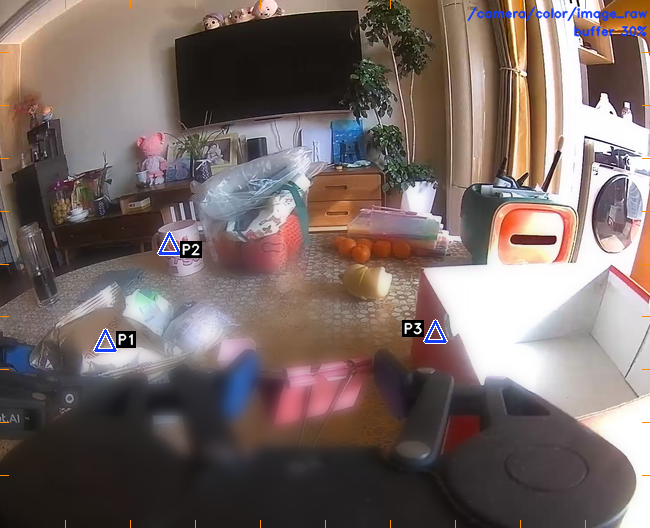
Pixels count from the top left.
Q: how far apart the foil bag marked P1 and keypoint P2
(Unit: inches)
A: Straight line: 17.9 in.
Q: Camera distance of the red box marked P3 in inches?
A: 10.5 in, roughly.
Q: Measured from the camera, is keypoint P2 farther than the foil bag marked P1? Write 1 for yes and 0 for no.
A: 1
